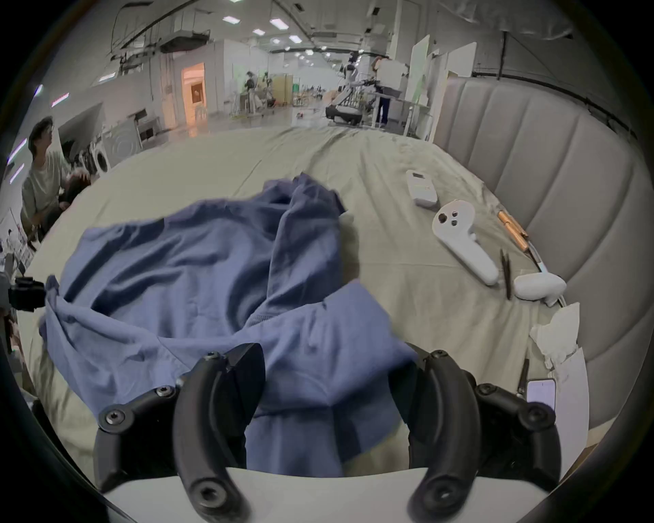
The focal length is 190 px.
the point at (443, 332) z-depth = 141 millimetres.
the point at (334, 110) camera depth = 2846 millimetres.
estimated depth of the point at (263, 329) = 123 millimetres.
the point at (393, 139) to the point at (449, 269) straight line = 592 millimetres.
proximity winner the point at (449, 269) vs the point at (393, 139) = The point at (449, 269).
